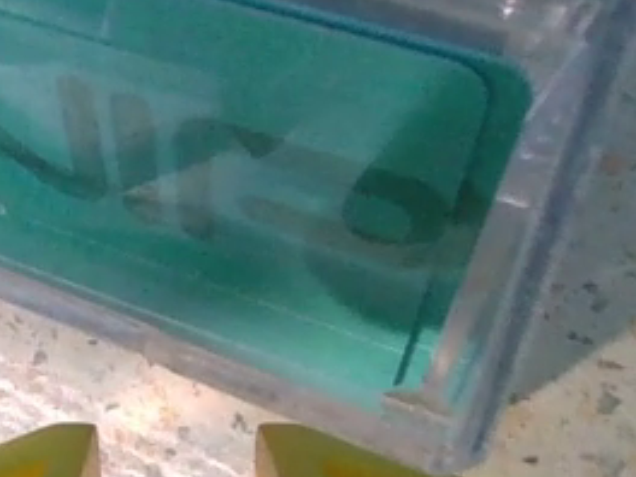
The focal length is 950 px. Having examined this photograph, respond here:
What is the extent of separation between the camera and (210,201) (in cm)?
8.7

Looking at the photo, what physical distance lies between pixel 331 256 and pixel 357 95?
22 millimetres

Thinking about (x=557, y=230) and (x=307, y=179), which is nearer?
(x=307, y=179)

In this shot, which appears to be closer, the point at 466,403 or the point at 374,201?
the point at 374,201

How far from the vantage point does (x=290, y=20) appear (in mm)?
66

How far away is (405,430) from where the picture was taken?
0.393 ft

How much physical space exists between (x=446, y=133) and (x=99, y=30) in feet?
0.092

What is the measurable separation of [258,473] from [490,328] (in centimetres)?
3.7

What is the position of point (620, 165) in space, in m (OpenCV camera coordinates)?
(0.033, -0.008, 0.110)

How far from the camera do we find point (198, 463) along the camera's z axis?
0.126 meters

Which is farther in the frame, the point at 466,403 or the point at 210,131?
the point at 466,403

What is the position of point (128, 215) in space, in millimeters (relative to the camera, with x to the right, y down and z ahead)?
(-19, -2, 94)

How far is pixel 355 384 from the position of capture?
109 mm

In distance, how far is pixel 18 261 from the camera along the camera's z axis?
11.3 cm

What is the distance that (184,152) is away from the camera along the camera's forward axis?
0.270 ft

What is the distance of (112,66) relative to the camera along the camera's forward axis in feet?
0.249
